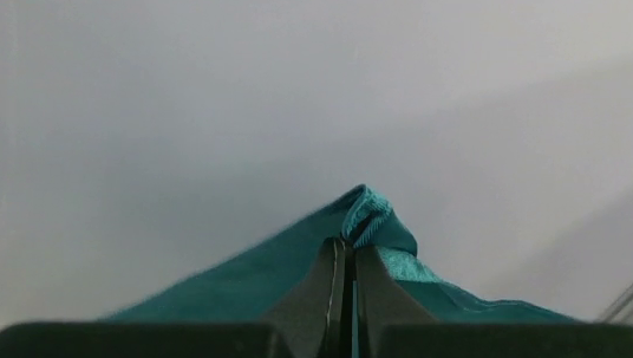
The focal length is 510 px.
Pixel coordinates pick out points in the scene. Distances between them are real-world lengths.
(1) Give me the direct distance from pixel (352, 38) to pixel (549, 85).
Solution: 24.4 cm.
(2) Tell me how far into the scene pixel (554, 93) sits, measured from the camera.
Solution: 55.7 cm.
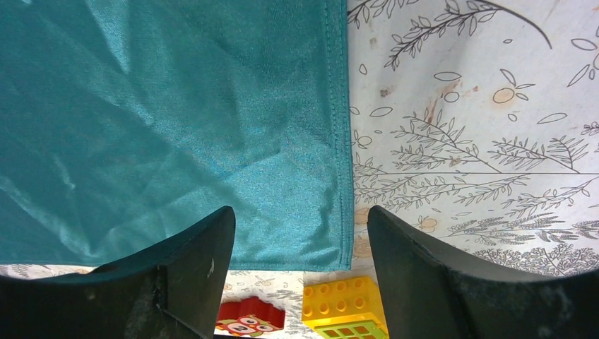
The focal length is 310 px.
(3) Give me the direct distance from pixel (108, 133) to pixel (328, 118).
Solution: 12.1 cm.
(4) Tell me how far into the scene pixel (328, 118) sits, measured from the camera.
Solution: 15.1 cm.
